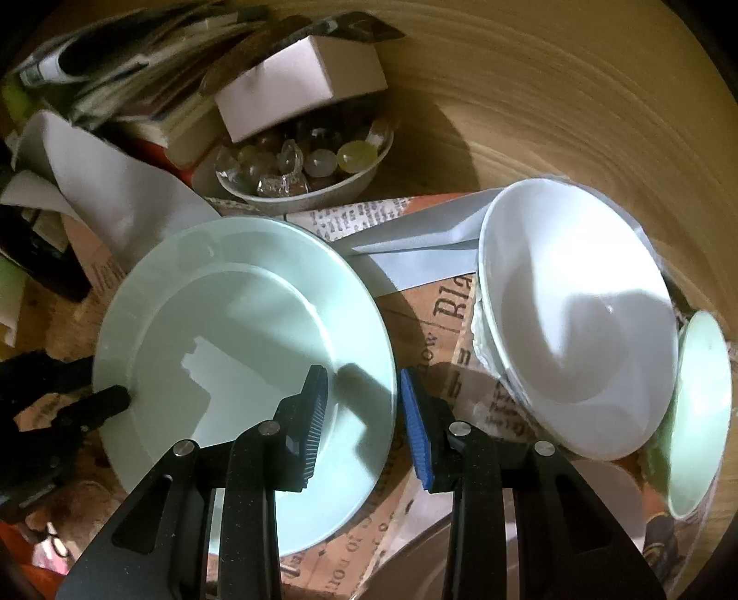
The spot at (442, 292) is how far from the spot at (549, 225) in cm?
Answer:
That's roughly 7.5 centimetres.
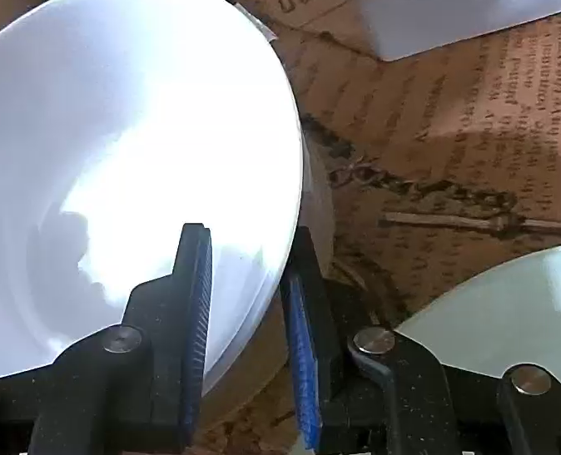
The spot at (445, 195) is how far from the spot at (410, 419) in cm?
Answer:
That's roughly 15.9 centimetres.
